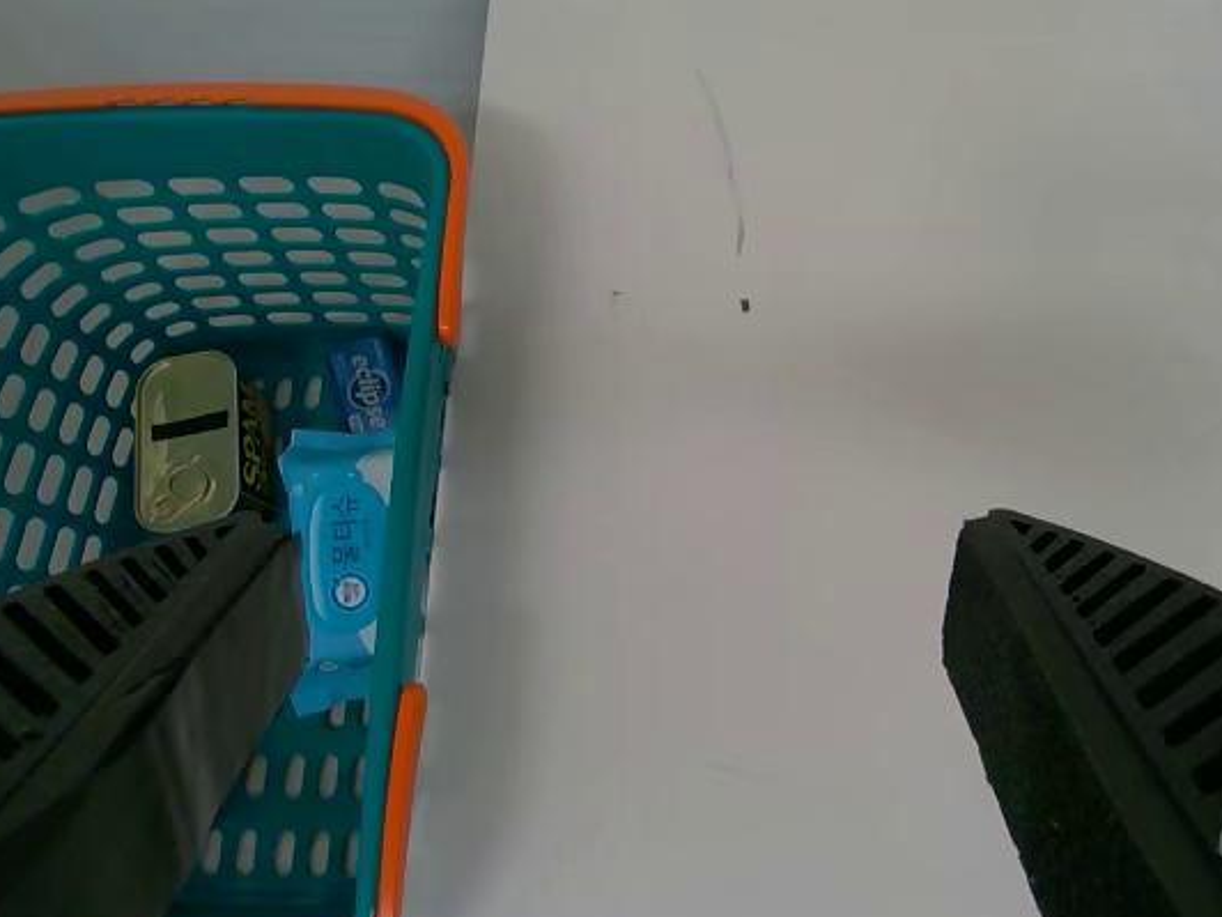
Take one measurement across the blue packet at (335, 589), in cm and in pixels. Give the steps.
Actual size ≈ 14.1 cm
Edge pixels: (335, 433), (335, 702)
Apparent size = 702 - 433 = 269 px
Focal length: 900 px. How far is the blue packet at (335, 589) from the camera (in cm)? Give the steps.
Distance = focal length · actual size / apparent size = 900 · 14.1 / 269 = 47.2 cm
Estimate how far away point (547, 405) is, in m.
0.383
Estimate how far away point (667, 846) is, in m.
0.326
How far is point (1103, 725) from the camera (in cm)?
7.9
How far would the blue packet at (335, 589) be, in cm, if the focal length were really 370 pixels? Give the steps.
Distance = focal length · actual size / apparent size = 370 · 14.1 / 269 = 19.4 cm
